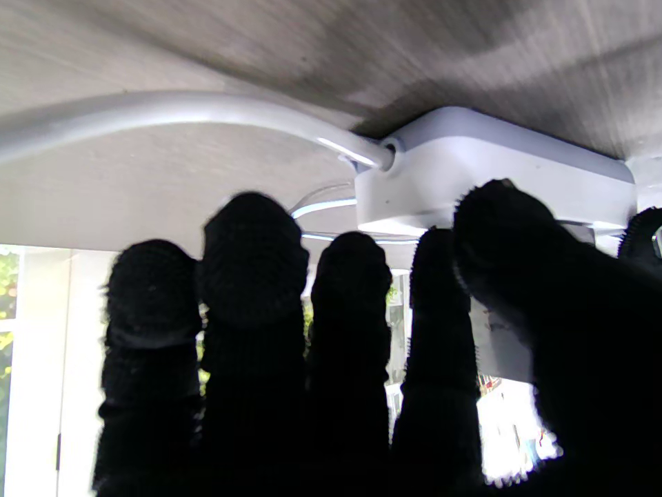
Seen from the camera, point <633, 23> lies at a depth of 7.0 centimeters.
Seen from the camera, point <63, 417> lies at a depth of 38.8 centimeters.
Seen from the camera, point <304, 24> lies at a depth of 6.7 centimeters.
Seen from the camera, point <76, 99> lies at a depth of 8.7 centimeters.
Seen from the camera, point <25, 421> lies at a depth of 36.0 centimeters.
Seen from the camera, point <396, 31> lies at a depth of 7.0 centimeters.
